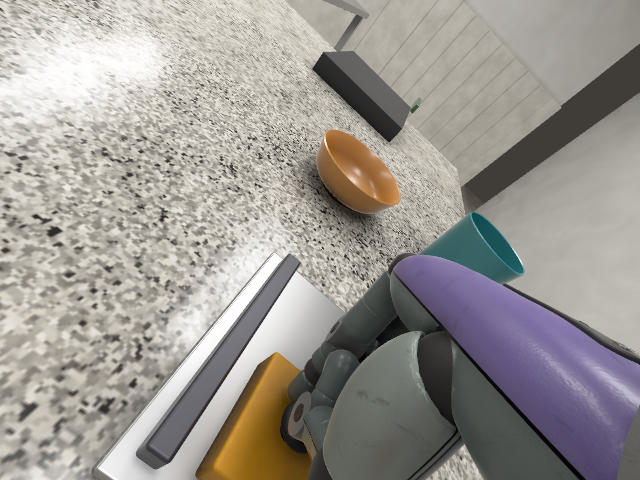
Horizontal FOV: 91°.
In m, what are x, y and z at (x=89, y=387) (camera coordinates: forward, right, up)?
(0.137, -0.101, -0.065)

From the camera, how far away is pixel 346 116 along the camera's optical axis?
1.963 ft

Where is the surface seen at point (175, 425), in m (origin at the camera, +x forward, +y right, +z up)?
(0.126, -0.058, -0.075)

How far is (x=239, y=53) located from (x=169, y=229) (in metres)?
0.37

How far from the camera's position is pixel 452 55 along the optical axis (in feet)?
11.33

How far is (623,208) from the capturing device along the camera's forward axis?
2.42 meters

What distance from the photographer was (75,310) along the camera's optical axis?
0.15m

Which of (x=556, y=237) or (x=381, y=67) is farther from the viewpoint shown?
(x=381, y=67)

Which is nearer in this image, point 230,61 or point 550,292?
point 230,61

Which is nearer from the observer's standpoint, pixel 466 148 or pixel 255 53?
pixel 255 53

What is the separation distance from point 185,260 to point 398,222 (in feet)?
1.05

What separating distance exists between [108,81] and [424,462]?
327mm

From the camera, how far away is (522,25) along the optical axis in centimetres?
321.3

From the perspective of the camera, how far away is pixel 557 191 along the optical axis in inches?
126.64

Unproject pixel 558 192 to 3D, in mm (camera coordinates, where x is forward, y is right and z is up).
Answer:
(3192, 2431, 484)

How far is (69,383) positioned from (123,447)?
37mm

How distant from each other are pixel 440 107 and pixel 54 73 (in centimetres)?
413.9

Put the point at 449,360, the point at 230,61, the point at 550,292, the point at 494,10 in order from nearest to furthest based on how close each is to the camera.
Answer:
the point at 449,360
the point at 230,61
the point at 550,292
the point at 494,10

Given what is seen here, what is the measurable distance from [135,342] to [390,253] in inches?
11.33

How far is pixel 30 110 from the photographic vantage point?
199 mm

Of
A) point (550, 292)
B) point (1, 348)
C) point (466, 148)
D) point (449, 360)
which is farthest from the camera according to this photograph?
point (466, 148)

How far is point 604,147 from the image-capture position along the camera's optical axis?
3.11m

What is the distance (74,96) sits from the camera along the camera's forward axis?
0.23 meters
